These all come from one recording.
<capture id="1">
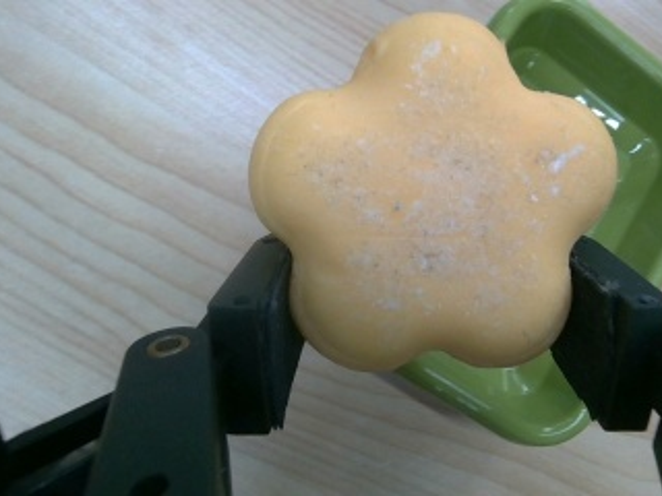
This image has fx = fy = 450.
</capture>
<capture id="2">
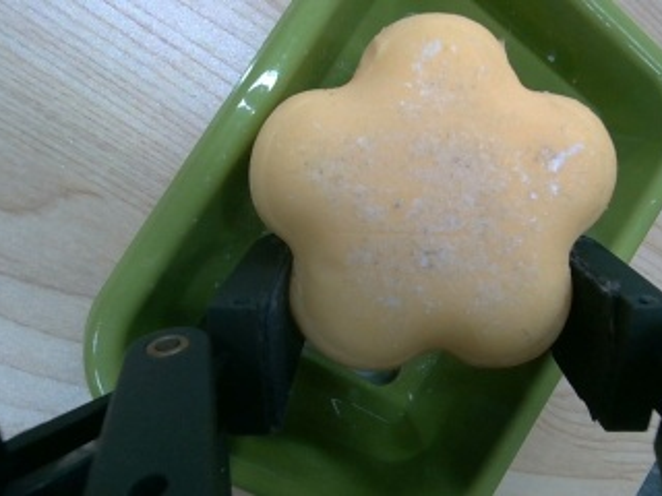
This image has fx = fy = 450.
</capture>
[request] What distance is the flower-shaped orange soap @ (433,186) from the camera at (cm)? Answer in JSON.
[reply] {"estimate_cm": 7.1}
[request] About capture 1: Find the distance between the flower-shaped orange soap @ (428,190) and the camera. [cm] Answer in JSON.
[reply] {"estimate_cm": 7.3}
